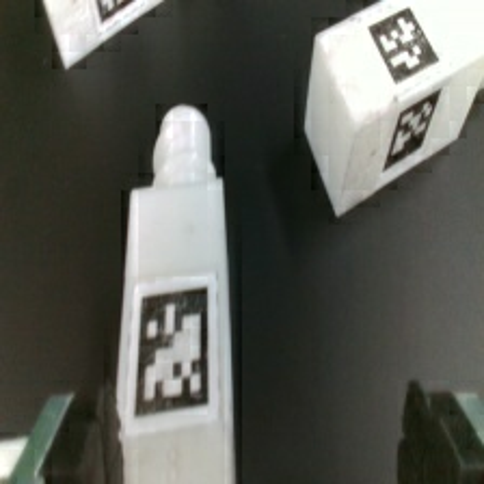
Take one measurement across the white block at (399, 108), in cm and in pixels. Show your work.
Actual size ≈ 6.8 cm
Opposite edges: (307, 108), (467, 108)
Size in the image = 467 - 307 = 160 px
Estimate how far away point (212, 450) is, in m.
0.089
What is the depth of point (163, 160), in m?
0.134
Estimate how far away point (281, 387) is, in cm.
12.5
